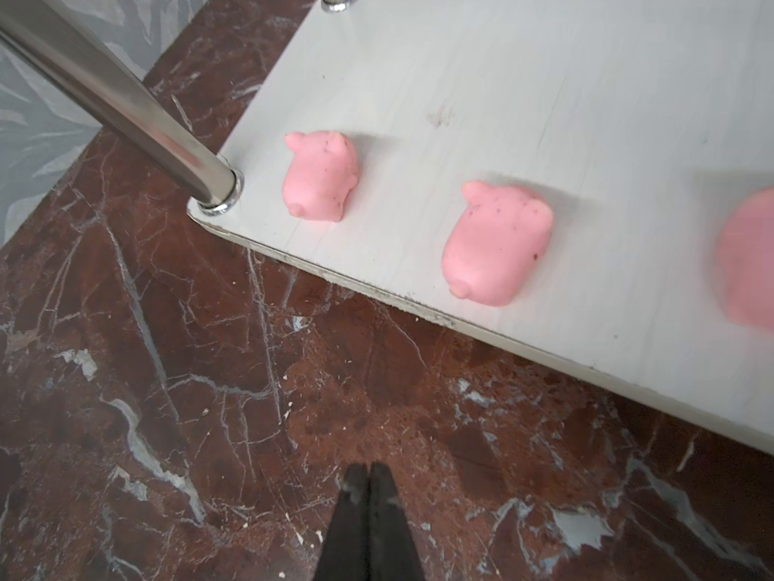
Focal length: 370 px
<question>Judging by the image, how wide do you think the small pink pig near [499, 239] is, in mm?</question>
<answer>30 millimetres</answer>
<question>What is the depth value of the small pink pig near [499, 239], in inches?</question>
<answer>5.0 inches</answer>
